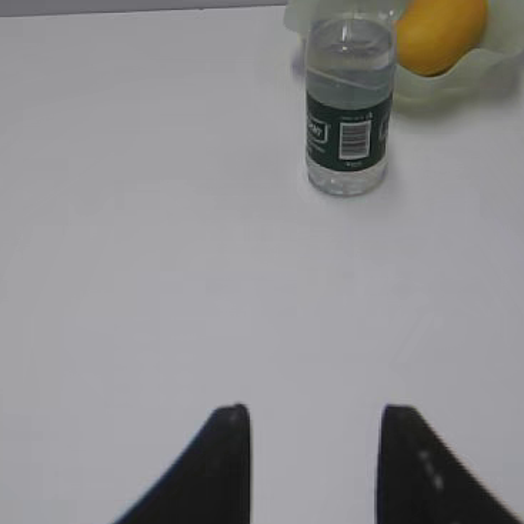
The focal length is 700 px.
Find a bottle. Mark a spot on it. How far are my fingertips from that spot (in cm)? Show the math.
Where the fingertips would meet: at (311, 456), depth ≈ 12.0 cm
Bottle: at (351, 33), depth ≈ 42.0 cm
Ahead = object depth − fingertip depth = 42.0 − 12.0 = 30.0 cm
Right of the fingertips ≈ 3.0 cm
Down from the fingertips ≈ -17.4 cm
Total distance = √(ahead² + right² + down²) = √(30.0² + 3.0² + (-17.4)²) = 34.8 cm
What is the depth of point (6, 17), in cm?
68.2
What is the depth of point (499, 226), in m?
0.484
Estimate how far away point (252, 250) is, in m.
0.468
